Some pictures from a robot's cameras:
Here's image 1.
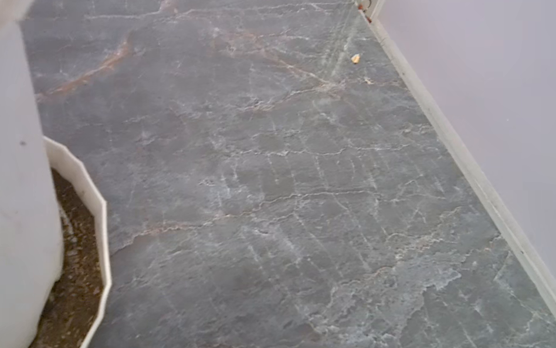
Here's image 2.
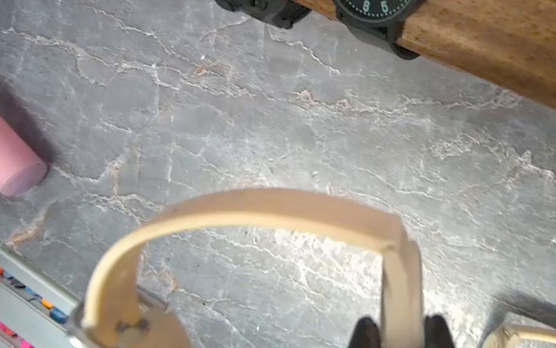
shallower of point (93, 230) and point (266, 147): point (266, 147)
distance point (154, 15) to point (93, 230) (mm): 133
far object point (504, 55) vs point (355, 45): point (355, 45)
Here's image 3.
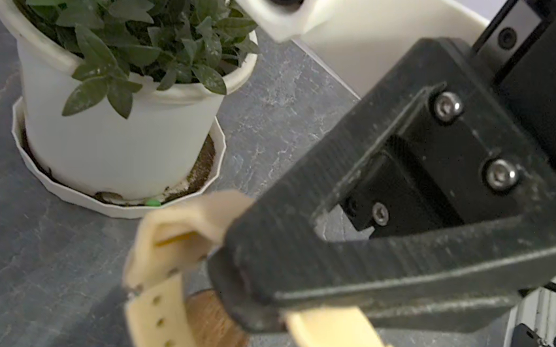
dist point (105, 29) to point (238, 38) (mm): 102
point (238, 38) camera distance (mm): 354
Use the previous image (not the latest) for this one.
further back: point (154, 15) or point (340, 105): point (154, 15)
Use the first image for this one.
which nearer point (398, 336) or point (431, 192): point (398, 336)
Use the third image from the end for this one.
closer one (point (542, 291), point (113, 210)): point (113, 210)
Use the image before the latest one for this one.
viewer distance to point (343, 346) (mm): 258
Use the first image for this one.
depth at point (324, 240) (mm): 226
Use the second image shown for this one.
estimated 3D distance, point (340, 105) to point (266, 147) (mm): 51
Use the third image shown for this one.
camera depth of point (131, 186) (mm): 398
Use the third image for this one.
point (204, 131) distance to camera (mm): 394
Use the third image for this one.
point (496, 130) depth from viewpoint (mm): 86
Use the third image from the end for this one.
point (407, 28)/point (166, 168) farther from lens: point (407, 28)
